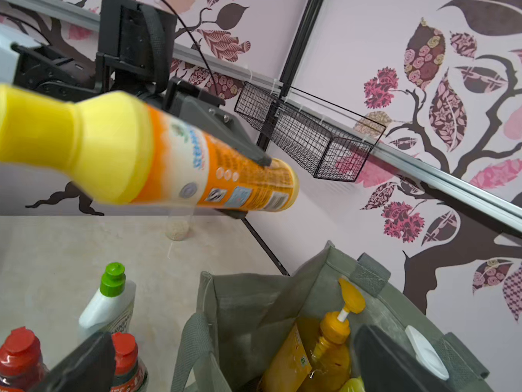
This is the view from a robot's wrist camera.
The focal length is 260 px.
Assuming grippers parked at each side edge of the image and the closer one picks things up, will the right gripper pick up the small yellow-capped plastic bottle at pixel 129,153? No
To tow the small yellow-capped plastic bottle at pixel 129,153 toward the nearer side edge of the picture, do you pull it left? Yes
